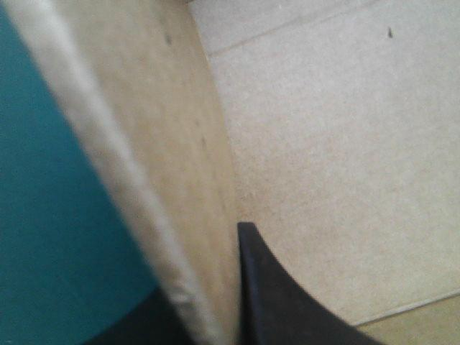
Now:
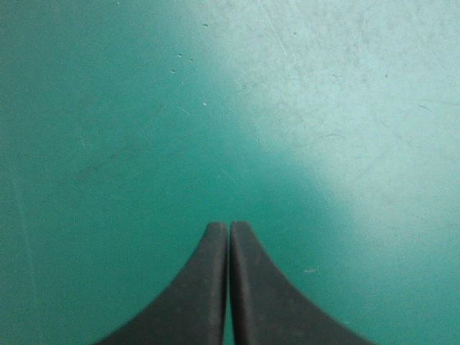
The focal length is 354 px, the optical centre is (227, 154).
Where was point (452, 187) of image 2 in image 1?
out of view
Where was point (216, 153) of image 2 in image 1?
out of view
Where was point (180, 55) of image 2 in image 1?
out of view
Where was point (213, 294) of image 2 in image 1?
on the gripper
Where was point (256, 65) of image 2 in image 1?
out of view
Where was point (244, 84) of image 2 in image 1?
out of view
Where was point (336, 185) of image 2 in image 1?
out of view
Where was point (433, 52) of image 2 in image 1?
out of view
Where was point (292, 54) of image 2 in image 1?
out of view
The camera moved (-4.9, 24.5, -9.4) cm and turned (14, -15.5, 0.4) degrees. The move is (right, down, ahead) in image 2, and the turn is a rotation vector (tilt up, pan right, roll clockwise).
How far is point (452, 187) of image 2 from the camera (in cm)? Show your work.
Match in image 1: out of view, so can't triangulate
Depth by eye ≈ 23.2 cm
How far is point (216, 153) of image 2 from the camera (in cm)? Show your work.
Match in image 1: out of view, so can't triangulate
Depth by eye ≈ 26.6 cm
